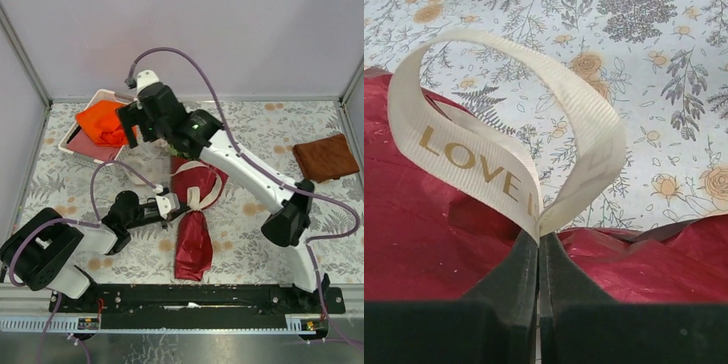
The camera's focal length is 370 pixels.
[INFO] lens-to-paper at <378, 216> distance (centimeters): 16.8
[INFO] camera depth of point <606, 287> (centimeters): 15.7
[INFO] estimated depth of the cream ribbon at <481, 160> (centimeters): 11.7
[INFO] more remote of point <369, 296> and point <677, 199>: point <677, 199>
